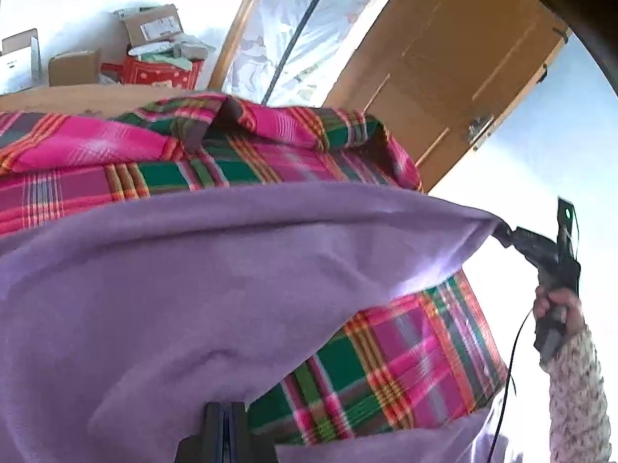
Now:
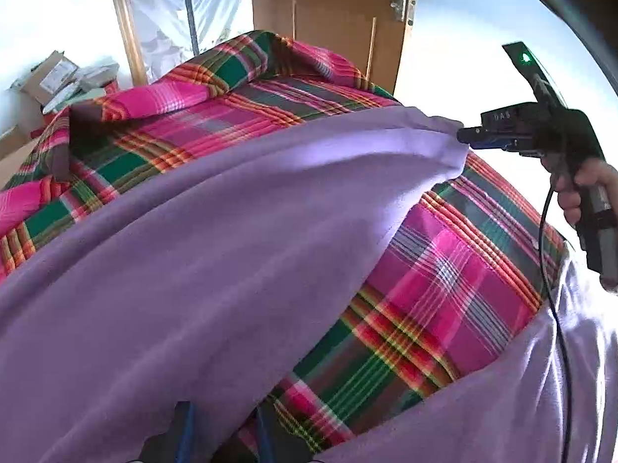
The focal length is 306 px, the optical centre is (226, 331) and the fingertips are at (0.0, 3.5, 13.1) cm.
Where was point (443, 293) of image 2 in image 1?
[419, 375]
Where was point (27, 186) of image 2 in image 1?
[147, 133]
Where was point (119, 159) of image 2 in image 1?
[236, 163]
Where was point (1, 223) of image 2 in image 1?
[116, 152]
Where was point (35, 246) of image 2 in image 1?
[150, 193]
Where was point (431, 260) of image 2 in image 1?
[419, 353]
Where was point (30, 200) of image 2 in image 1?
[149, 148]
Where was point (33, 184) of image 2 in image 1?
[154, 135]
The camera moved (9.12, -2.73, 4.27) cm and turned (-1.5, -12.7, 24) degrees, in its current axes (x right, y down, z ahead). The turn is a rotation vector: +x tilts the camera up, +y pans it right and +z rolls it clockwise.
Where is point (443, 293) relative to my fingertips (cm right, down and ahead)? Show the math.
Same point in image 1: (419, 375)
Lens distortion: too large to triangulate
Depth by eye ≈ 14.7 cm
Right of the camera ≈ 12.9 cm
Down from the camera ≈ -2.3 cm
From the fingertips = (right, down, depth) - fingertips = (12.9, -2.3, 14.7) - (0.0, 3.5, 13.1) = (12.9, -5.8, 1.6) cm
Would closing now pinch that exact spot? no
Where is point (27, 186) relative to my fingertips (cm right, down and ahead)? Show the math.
Same point in image 1: (147, 133)
Lens distortion: too large to triangulate
Depth by eye ≈ 21.1 cm
Right of the camera ≈ -18.2 cm
Down from the camera ≈ -13.2 cm
From the fingertips = (right, down, depth) - fingertips = (-18.2, -13.2, 21.1) - (0.0, 3.5, 13.1) = (-18.2, -16.7, 8.0) cm
Would closing now pinch that exact spot? no
